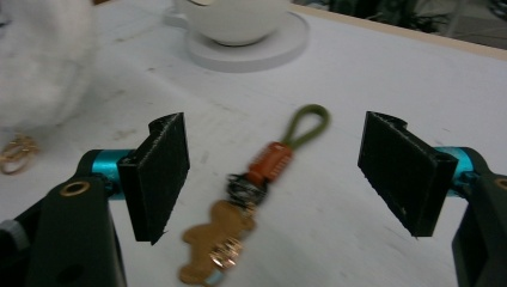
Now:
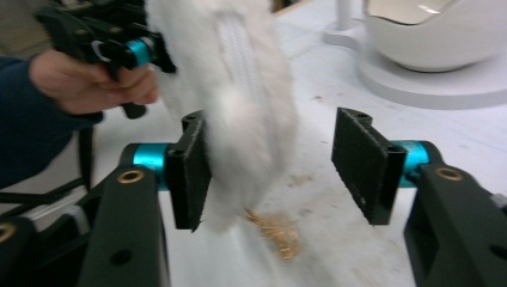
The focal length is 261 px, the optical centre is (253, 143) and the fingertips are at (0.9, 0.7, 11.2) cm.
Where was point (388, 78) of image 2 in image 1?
[206, 51]
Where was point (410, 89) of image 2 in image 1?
[222, 58]
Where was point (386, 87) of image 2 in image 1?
[205, 58]
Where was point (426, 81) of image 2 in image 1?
[233, 53]
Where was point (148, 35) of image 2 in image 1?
out of view
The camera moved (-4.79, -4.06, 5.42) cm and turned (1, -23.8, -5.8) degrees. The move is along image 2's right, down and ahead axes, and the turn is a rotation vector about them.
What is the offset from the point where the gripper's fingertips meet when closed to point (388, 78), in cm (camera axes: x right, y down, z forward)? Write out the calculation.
Match in image 1: (206, 51)
Lens distortion: small
With the camera's turn undone = (206, 51) rotated by (-1, 23.8, 5.8) degrees = (325, 56)
Disparity in x = 325 - 388 = -63 px
Pixels from centre = 325 - 253 = 72 px
Depth = (focal length * move right - pixels from centre * move ahead) / disparity = (261 * (-4.79) - 72 * 5.42) / (-63) = (-1250.19 - 390.24) / (-63) = -1640.43 / (-63) = 26.0 cm
Right of the camera ~ 13.6 cm
Down from the camera ~ -6.5 cm
Offset = (right, down, depth) - fingertips = (13.6, -6.5, 26.0) - (0.9, 0.7, 11.2) = (12.7, -7.2, 14.8) cm
Between the fingers? no
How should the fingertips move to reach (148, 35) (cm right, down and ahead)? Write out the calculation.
Match in image 1: out of view, so can't triangulate
Estimated depth ~ 18.0 cm
Right of the camera = (x - centre x) * depth / focal length = (148 - 253) * 18.0 / 261 = -7.2 cm
Down from the camera = (y - centre y) * depth / focal length = (35 - 143) * 18.0 / 261 = -7.4 cm
Offset = (right, down, depth) - fingertips = (-7.2, -7.4, 18.0) - (0.9, 0.7, 11.2) = (-8.1, -8.1, 6.8) cm
Between the fingers? no
